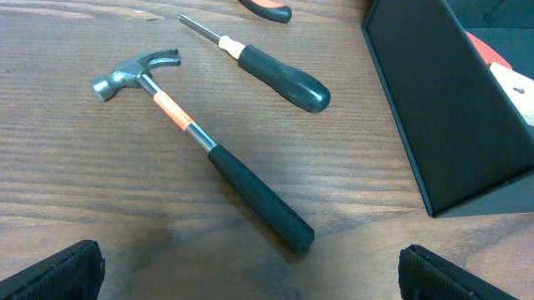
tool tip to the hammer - 172 millimetres
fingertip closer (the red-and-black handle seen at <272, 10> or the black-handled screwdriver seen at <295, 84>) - the black-handled screwdriver
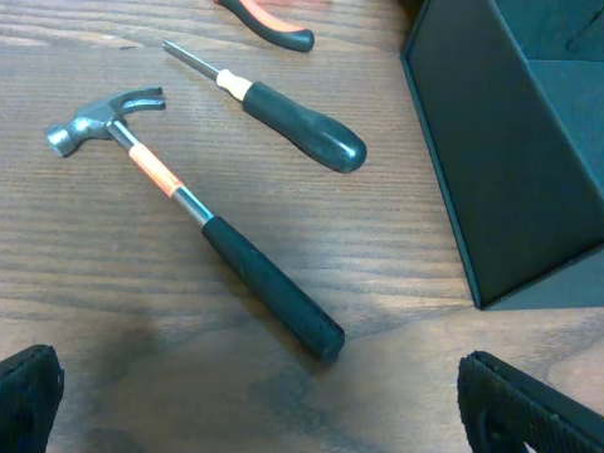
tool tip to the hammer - 174 millimetres
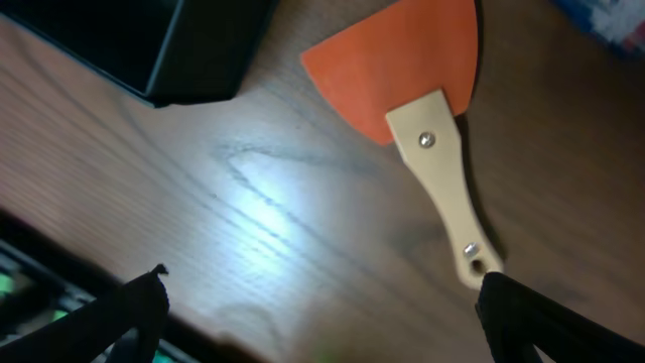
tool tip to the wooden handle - 131 millimetres
